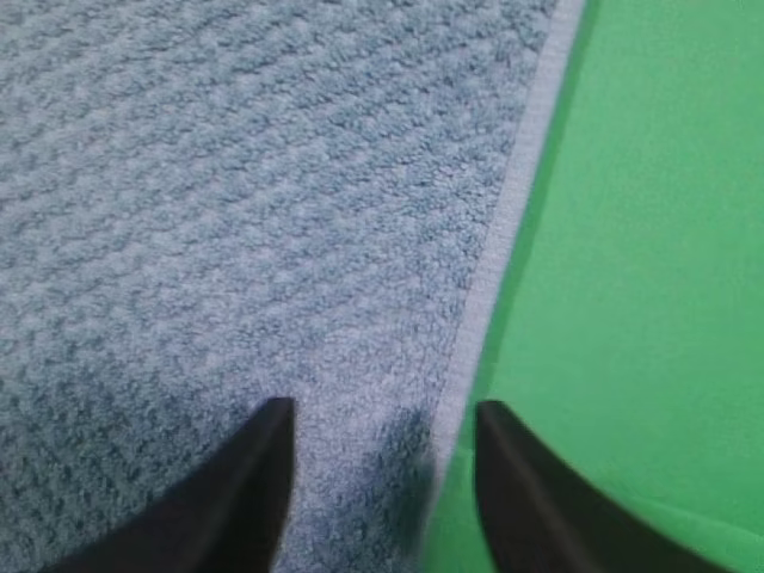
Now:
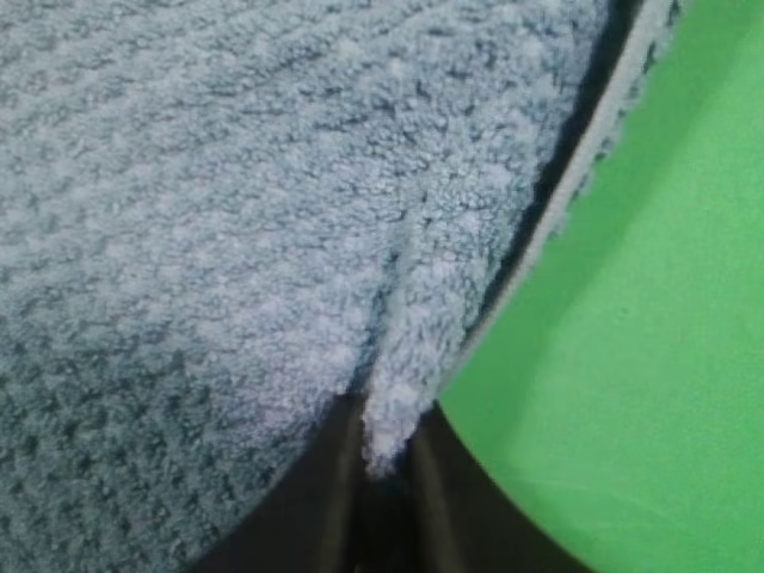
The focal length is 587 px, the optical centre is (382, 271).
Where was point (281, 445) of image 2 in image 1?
on the gripper
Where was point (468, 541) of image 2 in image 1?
on the gripper
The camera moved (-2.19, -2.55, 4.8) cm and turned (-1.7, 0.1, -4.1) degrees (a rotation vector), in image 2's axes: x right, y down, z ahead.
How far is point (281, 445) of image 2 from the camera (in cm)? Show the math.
In image 1: it moves with the camera, so can't triangulate
Depth by eye ≈ 9.5 cm
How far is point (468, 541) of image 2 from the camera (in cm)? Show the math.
In image 1: it moves with the camera, so can't triangulate
Depth by eye ≈ 7.1 cm
